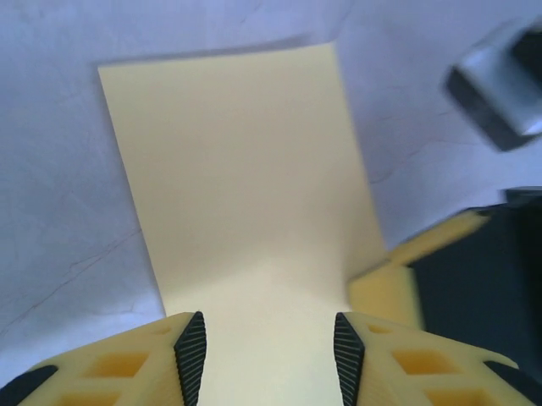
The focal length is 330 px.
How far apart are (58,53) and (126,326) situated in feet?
0.33

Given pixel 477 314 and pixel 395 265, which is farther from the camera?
pixel 395 265

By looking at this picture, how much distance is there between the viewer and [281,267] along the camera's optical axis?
15.7cm

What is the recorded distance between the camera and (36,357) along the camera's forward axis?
0.365 feet

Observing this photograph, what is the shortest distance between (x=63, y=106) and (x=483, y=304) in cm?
15.7

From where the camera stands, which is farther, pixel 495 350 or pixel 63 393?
pixel 495 350

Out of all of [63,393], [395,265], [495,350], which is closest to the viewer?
[63,393]

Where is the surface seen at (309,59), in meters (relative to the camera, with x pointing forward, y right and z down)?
(0.163, 0.021, -0.071)

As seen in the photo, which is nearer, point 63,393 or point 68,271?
point 63,393

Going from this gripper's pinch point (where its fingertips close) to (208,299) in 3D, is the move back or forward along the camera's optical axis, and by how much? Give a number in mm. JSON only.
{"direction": "forward", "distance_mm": 47}

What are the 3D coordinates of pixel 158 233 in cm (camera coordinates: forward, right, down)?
(13.0, -4.2, 1.1)

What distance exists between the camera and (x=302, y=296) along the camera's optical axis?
6.40 inches

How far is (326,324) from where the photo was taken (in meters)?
0.17

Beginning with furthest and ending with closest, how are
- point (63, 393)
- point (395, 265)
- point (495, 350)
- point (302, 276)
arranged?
point (302, 276) → point (395, 265) → point (495, 350) → point (63, 393)

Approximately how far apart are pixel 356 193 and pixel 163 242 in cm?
10.4

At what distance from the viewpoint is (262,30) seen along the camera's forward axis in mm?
151

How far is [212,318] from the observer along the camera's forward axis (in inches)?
5.55

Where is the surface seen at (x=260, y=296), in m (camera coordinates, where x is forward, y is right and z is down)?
(0.152, -0.003, 0.042)

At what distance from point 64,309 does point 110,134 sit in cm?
6.4

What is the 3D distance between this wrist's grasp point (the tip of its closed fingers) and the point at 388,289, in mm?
57

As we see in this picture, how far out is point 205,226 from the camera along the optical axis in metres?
0.14

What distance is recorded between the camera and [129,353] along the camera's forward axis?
2.70 inches

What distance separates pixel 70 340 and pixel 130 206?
5.1 centimetres

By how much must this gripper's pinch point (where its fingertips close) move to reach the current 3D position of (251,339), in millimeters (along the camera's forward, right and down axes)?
(57, -8, 26)

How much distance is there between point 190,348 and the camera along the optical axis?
7.9 cm

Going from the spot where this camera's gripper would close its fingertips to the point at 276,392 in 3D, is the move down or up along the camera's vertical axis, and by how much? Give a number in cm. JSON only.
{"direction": "down", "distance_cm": 5.4}

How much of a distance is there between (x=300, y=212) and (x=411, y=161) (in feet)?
0.28
